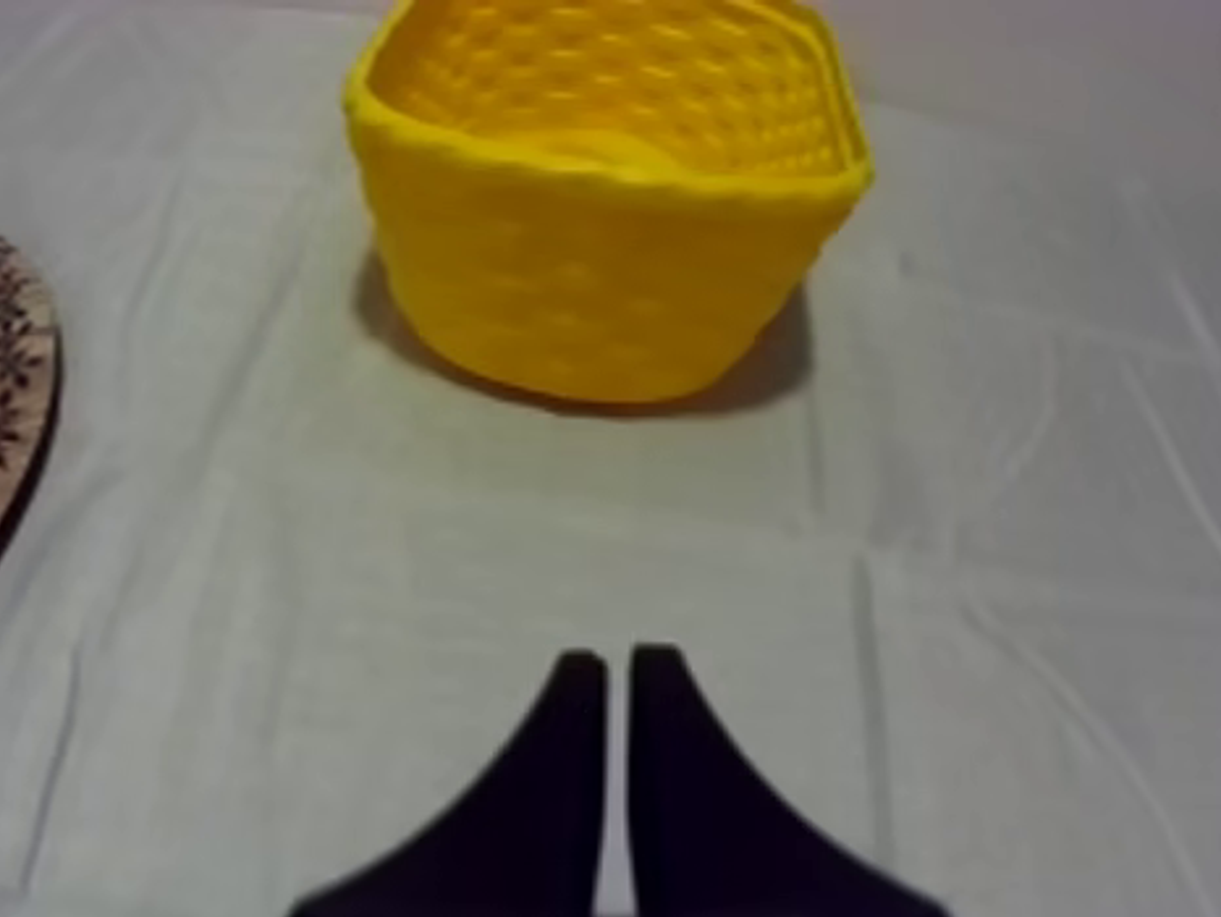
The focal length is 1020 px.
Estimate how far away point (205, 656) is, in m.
0.277
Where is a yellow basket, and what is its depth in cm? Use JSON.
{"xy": [541, 237], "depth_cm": 30.3}
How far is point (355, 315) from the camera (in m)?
0.386
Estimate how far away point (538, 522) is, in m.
0.336
